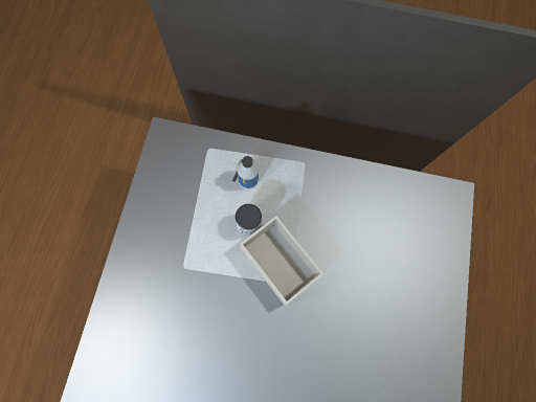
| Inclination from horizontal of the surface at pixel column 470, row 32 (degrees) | 90 |
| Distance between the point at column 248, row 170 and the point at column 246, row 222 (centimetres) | 14.5 |
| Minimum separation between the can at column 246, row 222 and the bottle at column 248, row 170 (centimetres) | 7.3 |
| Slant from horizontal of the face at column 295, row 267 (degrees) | 0 |
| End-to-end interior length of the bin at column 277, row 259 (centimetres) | 19.3 |
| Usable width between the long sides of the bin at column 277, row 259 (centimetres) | 11.7 |
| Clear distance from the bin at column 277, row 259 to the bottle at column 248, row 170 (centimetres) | 12.7 |
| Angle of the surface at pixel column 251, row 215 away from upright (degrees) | 90 |
